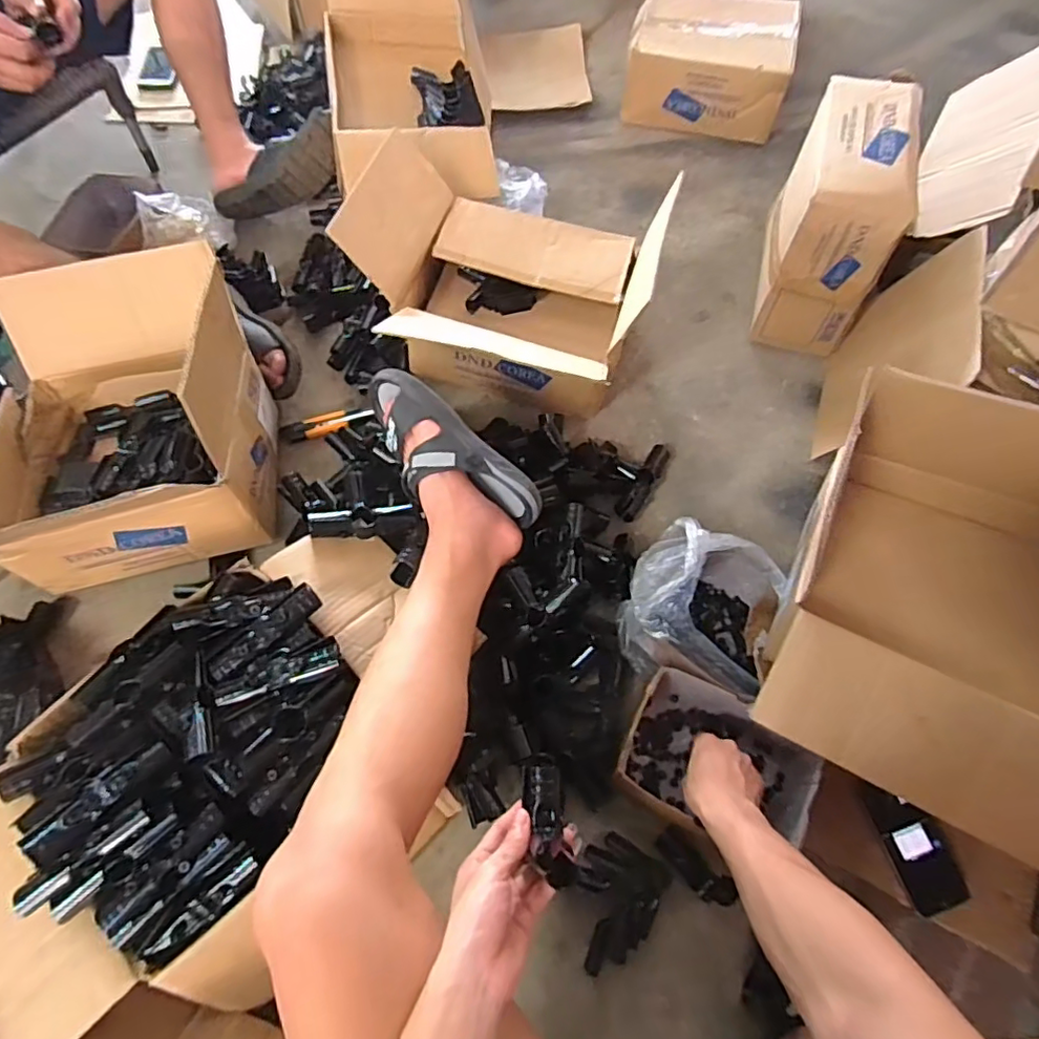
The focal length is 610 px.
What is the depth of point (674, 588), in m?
0.724
